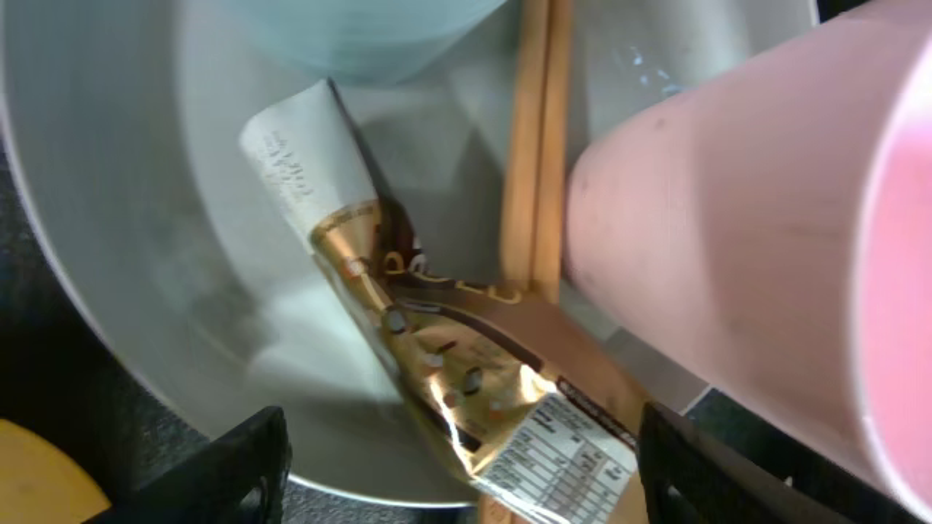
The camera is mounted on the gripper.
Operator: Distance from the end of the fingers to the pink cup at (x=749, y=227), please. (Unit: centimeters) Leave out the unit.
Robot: 6
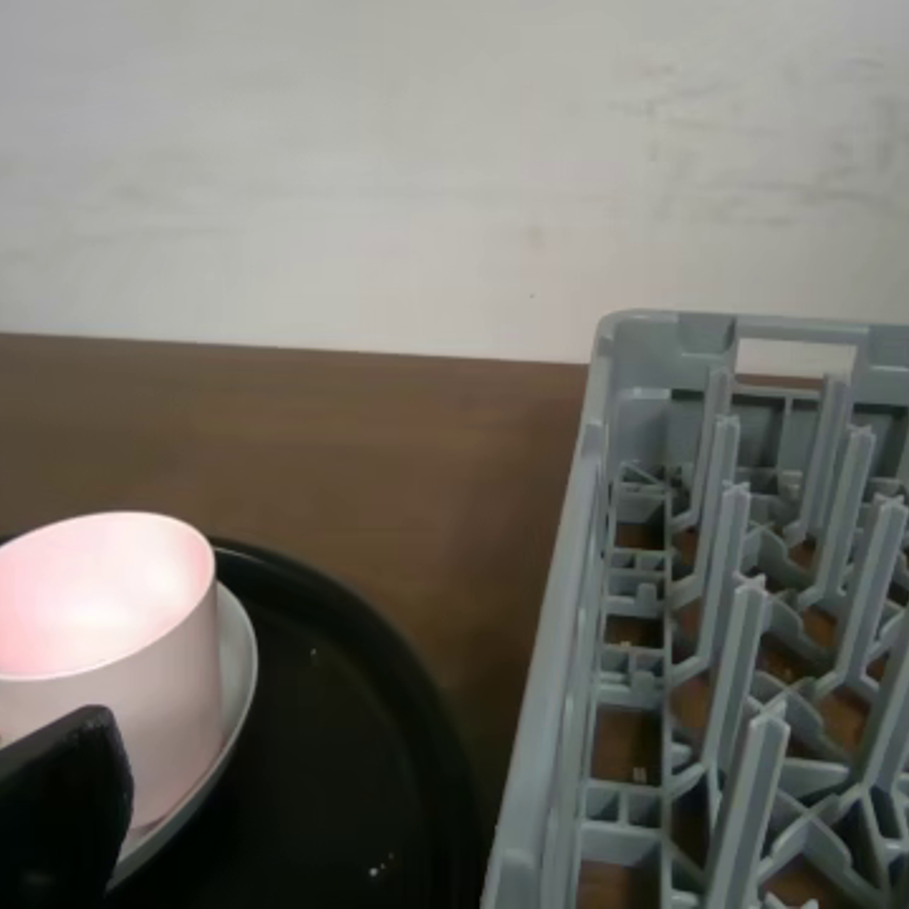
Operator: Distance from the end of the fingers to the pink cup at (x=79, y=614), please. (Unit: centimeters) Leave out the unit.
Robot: 23
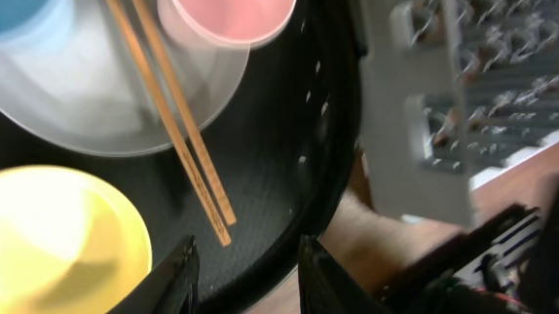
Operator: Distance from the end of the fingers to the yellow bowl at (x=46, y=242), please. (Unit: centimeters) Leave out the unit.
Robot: 19
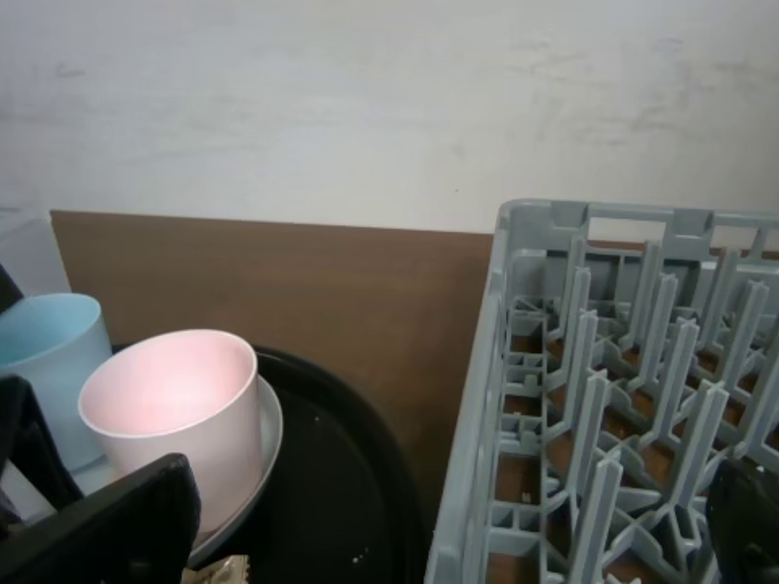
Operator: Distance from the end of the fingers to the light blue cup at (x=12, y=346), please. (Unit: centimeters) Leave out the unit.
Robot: 32
